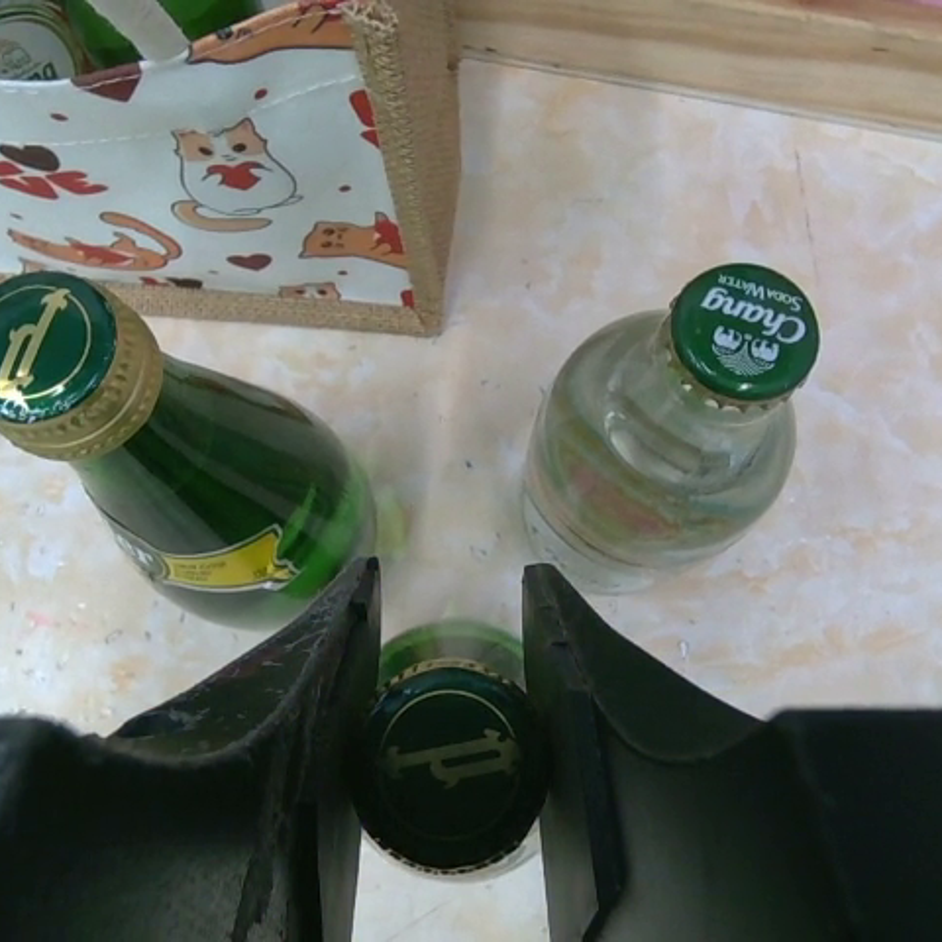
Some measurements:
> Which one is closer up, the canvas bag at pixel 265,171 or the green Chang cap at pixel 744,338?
green Chang cap
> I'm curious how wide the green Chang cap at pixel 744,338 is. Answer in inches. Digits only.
1
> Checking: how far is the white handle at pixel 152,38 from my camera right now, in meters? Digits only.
0.17
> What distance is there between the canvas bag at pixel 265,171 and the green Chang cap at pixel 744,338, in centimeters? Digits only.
15
